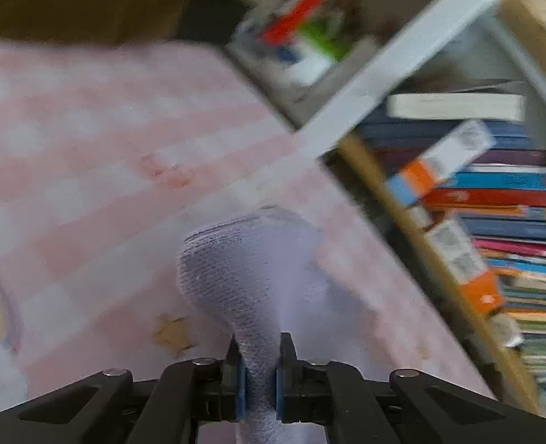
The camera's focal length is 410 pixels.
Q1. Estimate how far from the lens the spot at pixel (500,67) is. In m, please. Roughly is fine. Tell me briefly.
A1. The camera is separated from the spot at pixel (500,67) by 0.61 metres.

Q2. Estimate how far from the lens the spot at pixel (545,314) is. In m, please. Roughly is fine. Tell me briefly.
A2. The camera is separated from the spot at pixel (545,314) by 0.52 metres.

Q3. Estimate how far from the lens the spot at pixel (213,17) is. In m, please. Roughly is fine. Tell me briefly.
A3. The camera is separated from the spot at pixel (213,17) by 0.48 metres.

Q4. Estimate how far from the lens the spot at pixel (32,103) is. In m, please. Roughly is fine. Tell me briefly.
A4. The camera is separated from the spot at pixel (32,103) by 0.23 metres.

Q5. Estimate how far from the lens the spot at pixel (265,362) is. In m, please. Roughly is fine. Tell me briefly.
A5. The camera is separated from the spot at pixel (265,362) by 0.12 metres.

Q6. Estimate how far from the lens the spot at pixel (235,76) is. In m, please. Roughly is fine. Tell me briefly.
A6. The camera is separated from the spot at pixel (235,76) by 0.50 metres.

